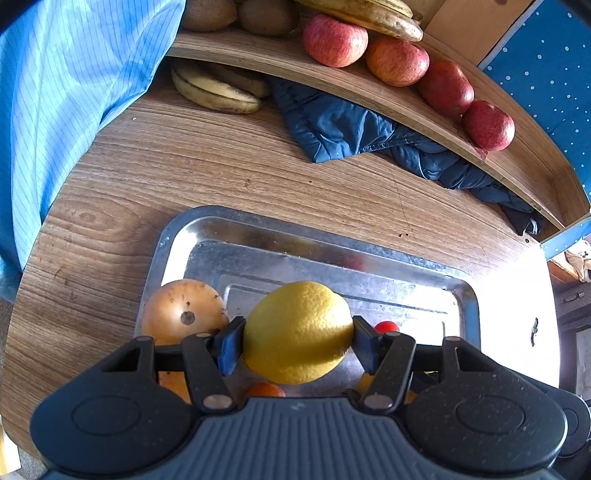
[INFO] 3D dist the surface at (x=428, y=307) to the surface at (x=201, y=380): 21.5 centimetres
[INFO] farther-by the surface at (x=187, y=199) vs the surface at (x=201, y=380): 12.9 centimetres
[INFO] the surface at (x=272, y=115) compared to the surface at (x=270, y=53), nearer: the surface at (x=270, y=53)
